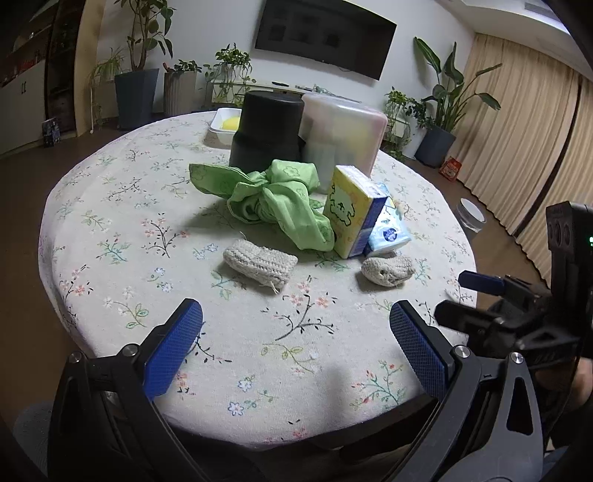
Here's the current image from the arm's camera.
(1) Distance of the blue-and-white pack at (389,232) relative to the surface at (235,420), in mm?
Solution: The distance is about 206 mm.
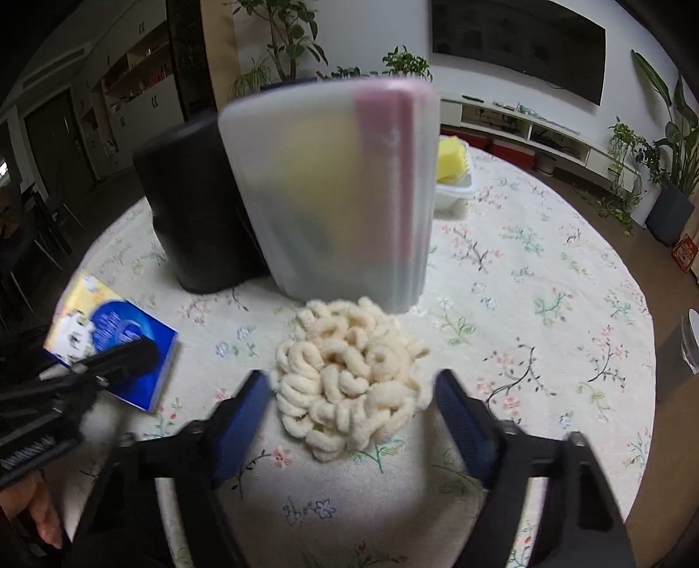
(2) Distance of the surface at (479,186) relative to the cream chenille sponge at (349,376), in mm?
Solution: The distance is about 278 mm.
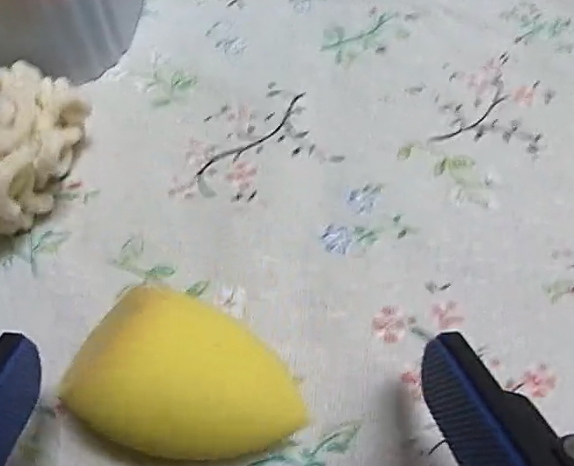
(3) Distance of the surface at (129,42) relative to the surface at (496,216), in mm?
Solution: The distance is about 162 mm.
